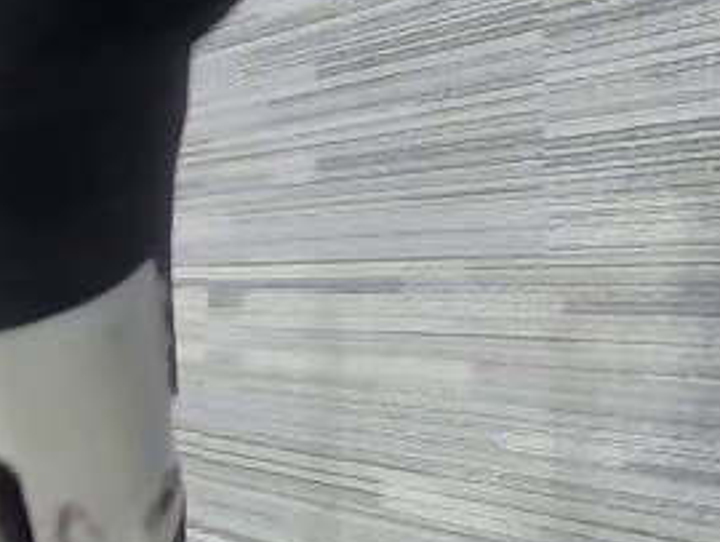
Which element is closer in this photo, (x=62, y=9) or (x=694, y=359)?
(x=62, y=9)

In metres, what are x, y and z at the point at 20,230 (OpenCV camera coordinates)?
(-0.023, -0.003, 0.054)

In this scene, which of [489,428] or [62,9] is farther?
[489,428]

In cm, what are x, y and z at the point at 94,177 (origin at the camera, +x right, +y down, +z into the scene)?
(-1.8, -0.7, 5.5)

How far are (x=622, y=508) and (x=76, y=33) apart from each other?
0.640 m

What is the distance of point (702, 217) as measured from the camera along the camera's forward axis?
59.1cm

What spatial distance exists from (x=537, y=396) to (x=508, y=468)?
0.065 metres

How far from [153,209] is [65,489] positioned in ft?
0.077

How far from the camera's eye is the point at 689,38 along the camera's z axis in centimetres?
59.6

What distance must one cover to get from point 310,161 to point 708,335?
431 mm

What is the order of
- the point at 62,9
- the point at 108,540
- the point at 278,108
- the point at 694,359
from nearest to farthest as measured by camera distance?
the point at 62,9, the point at 108,540, the point at 694,359, the point at 278,108

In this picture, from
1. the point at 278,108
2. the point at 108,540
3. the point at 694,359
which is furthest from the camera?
the point at 278,108

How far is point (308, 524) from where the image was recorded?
0.823 m

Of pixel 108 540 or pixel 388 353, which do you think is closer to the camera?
pixel 108 540

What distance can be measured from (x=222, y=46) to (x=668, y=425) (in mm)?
665

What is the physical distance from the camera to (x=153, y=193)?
61 mm

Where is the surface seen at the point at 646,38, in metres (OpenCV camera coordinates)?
(0.225, -0.183, 0.616)

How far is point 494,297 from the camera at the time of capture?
698 mm

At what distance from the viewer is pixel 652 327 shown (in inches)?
24.07

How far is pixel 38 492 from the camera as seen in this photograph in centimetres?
6.5

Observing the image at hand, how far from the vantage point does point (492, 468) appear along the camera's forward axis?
0.692m

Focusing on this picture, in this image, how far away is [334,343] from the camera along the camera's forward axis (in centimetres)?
81.5

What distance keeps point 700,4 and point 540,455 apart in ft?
1.218
